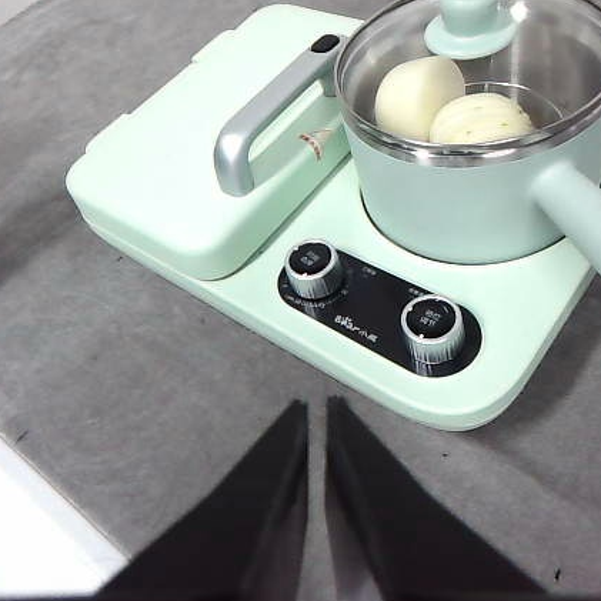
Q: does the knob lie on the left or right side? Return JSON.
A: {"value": "right"}
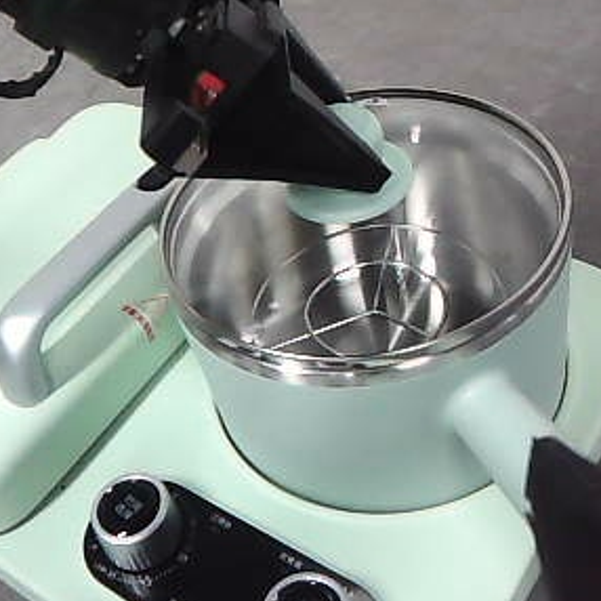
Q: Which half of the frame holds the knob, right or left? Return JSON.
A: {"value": "left"}
